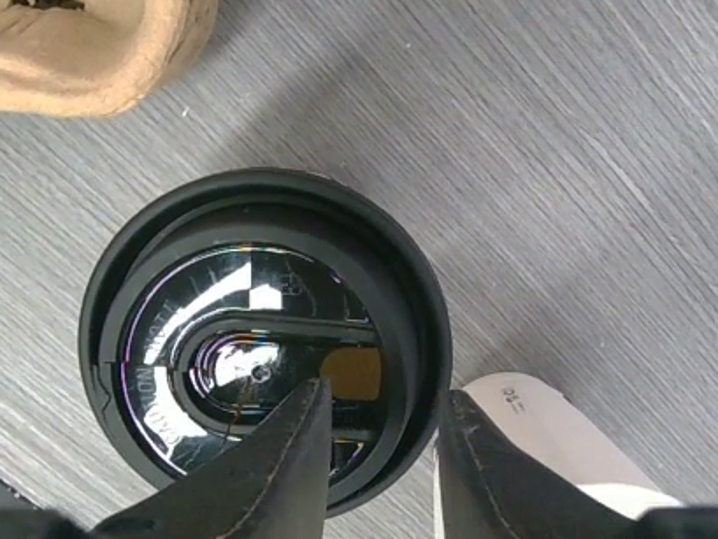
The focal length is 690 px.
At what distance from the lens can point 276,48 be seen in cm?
25.6

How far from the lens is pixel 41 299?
0.920 ft

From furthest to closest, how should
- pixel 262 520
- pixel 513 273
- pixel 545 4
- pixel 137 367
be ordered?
pixel 513 273
pixel 545 4
pixel 137 367
pixel 262 520

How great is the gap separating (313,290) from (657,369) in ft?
0.679

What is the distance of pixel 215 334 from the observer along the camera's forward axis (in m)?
0.149

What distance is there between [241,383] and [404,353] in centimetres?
3.7

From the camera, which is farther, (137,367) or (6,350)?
(6,350)

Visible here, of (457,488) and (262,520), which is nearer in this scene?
(262,520)

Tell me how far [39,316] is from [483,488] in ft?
0.803

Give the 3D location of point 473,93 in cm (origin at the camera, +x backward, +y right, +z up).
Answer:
(-26.1, 4.3, 6.5)

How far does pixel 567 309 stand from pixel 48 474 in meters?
0.237

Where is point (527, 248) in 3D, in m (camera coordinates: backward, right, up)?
(-0.277, 0.068, 0.008)

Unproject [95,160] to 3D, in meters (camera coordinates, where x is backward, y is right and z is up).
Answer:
(-0.266, -0.099, 0.040)

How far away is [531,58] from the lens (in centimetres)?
25.8

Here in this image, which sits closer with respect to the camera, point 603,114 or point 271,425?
point 271,425

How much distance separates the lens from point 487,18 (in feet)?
0.833

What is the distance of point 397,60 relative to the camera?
258mm

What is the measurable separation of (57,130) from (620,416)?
0.851 ft

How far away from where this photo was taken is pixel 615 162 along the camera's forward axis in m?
0.268

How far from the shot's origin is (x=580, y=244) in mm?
277

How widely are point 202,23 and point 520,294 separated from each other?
15.8 centimetres

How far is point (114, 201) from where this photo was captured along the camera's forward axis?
0.888 ft

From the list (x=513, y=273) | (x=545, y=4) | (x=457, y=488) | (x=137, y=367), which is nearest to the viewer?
(x=457, y=488)
